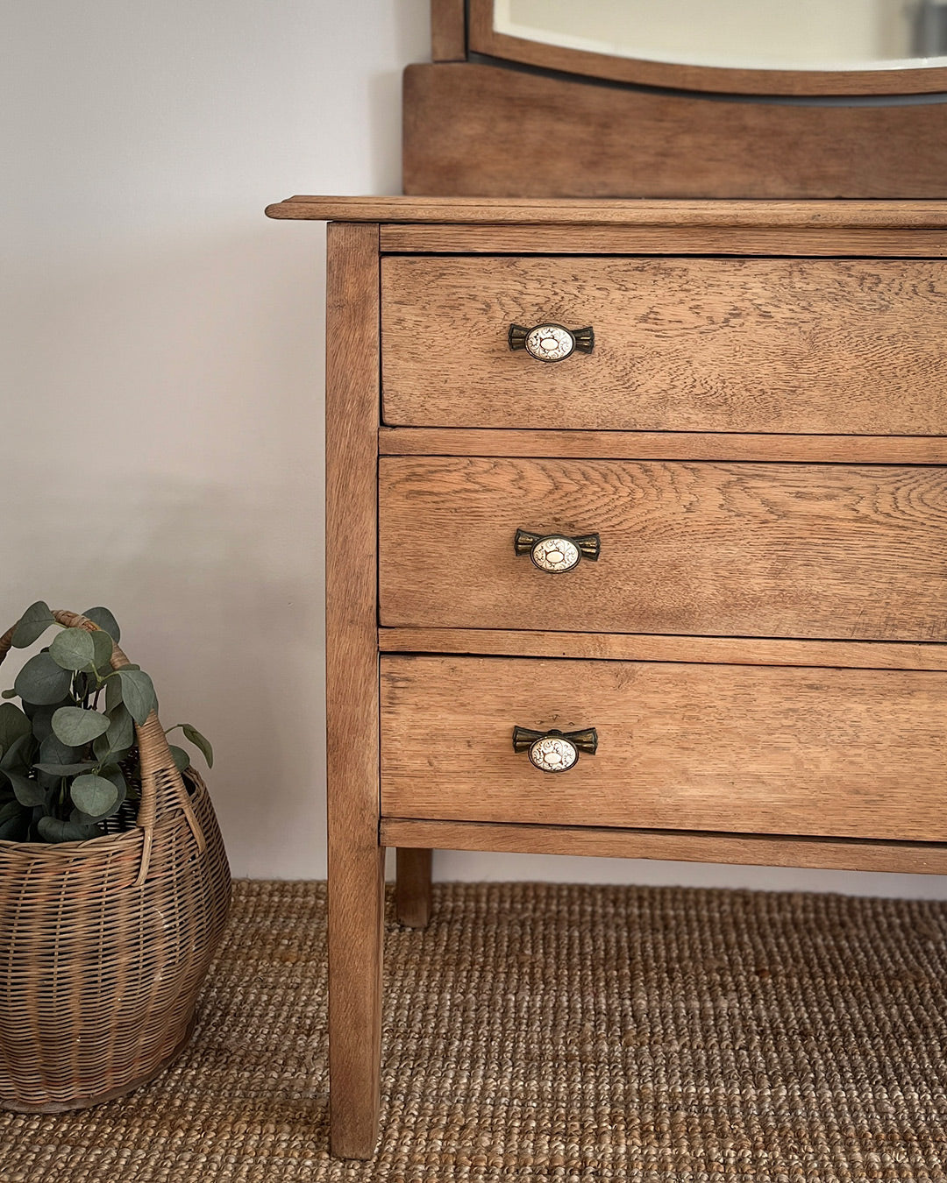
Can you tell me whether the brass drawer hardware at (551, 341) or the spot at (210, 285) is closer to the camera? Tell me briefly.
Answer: Going with the brass drawer hardware at (551, 341).
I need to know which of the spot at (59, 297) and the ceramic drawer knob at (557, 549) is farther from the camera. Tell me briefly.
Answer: The spot at (59, 297) is the more distant one.
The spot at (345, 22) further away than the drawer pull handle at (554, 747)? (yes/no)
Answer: Yes
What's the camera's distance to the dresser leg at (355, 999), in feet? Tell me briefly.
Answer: Somewhere near 5.0 ft.
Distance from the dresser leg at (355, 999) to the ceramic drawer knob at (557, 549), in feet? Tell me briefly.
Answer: It's about 1.5 ft.
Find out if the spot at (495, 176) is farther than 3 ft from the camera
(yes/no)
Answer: Yes
